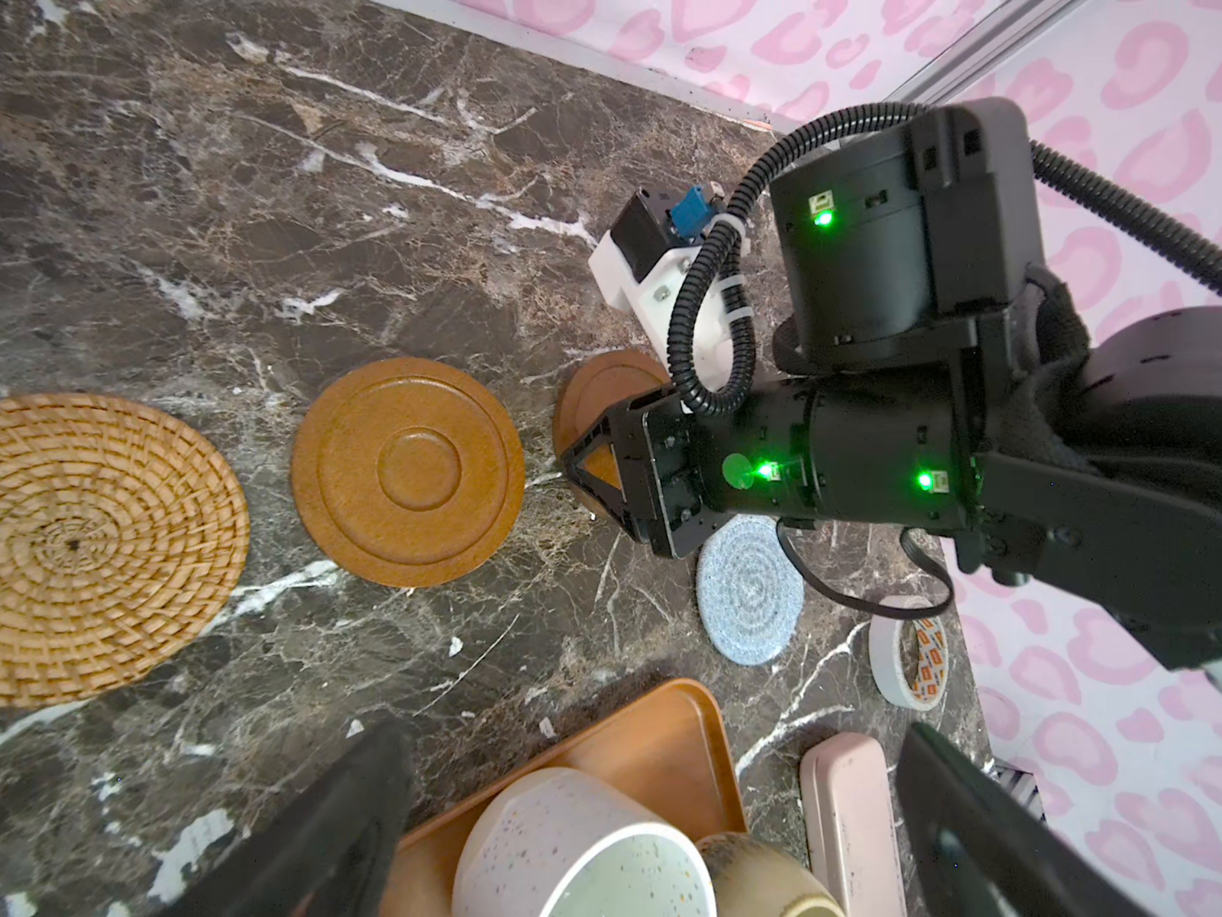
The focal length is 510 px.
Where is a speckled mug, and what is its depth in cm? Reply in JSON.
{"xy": [568, 851], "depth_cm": 19.1}
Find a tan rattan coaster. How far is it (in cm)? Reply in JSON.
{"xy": [89, 501], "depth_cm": 19.6}
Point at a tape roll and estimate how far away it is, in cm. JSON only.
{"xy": [914, 692], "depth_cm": 45.2}
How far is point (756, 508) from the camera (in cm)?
22.0
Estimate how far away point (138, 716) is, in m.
0.197
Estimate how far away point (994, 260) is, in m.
0.136
